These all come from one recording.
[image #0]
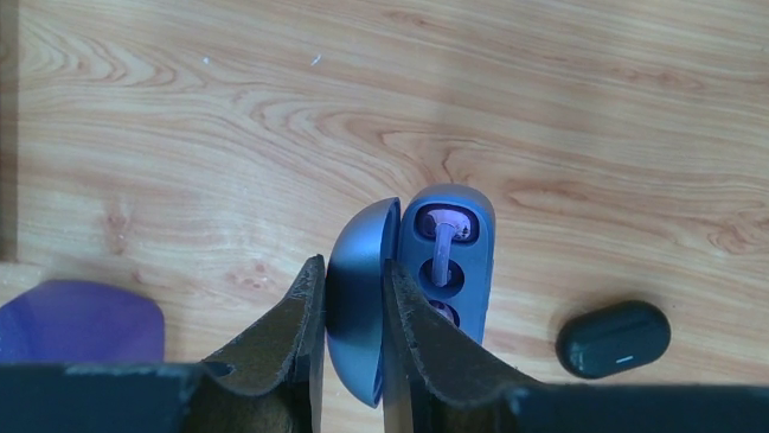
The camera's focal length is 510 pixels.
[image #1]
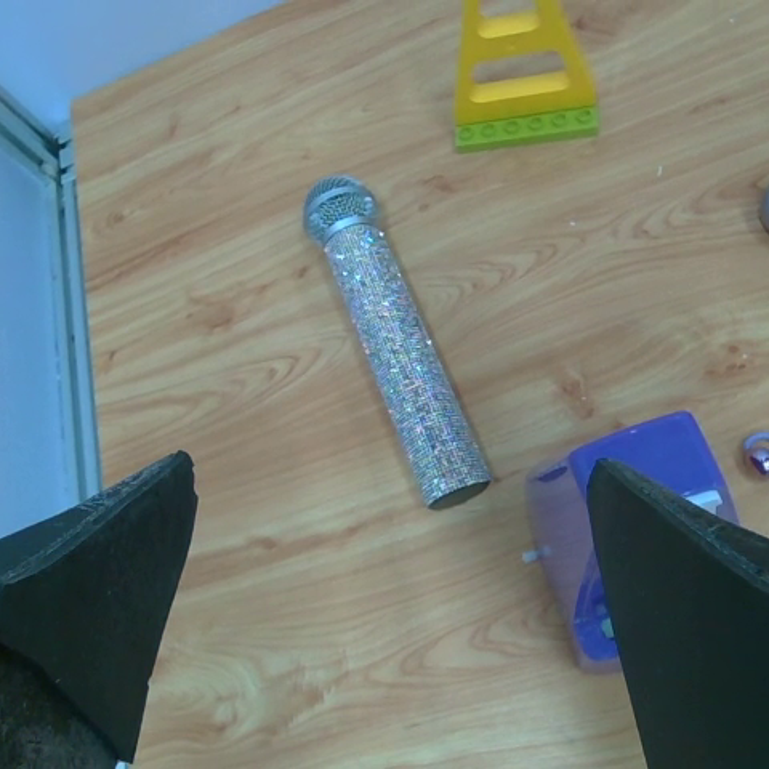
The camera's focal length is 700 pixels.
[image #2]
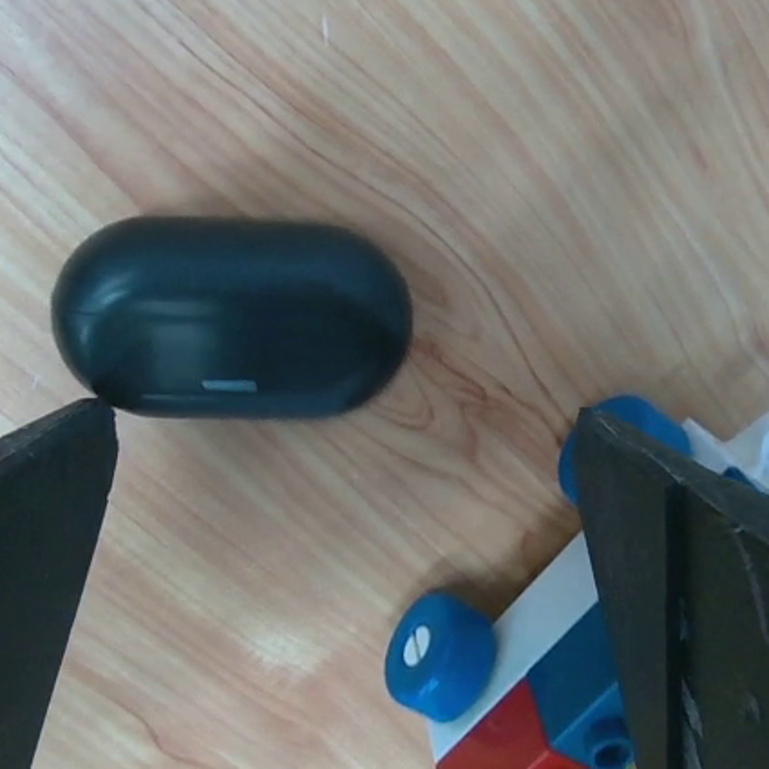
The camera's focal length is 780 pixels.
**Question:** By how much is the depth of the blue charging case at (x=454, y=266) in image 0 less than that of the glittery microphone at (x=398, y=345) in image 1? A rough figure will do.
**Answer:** 267 mm

